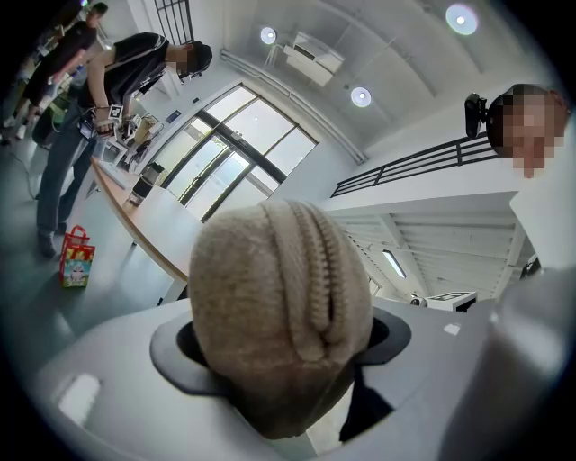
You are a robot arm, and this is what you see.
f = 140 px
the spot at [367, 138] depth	3.6 metres
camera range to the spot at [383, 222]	1.9 metres
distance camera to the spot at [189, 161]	3.0 metres
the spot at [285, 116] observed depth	3.6 metres
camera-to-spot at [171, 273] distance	0.4 metres
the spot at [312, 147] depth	3.9 metres
